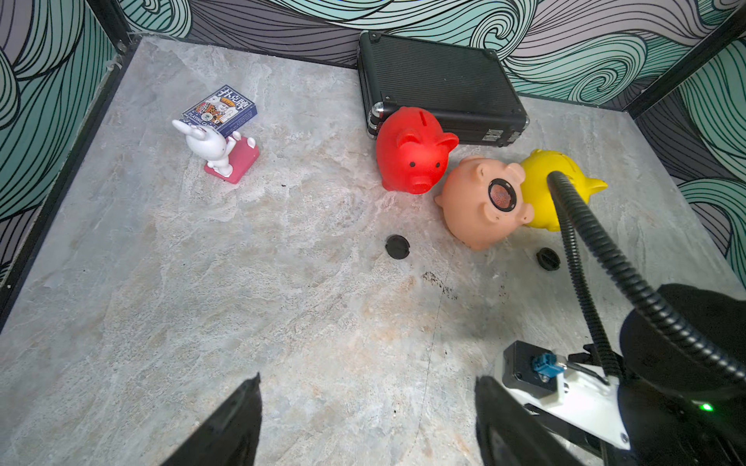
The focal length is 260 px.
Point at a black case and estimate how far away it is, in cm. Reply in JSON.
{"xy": [436, 76], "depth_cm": 45.6}
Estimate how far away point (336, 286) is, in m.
0.343
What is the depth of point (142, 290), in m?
0.304
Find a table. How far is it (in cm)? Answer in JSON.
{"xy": [203, 301], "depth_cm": 31.0}
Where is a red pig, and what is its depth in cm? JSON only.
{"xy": [412, 158], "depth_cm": 35.4}
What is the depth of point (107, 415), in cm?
25.4
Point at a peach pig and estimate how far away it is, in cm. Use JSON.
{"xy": [480, 206], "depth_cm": 33.9}
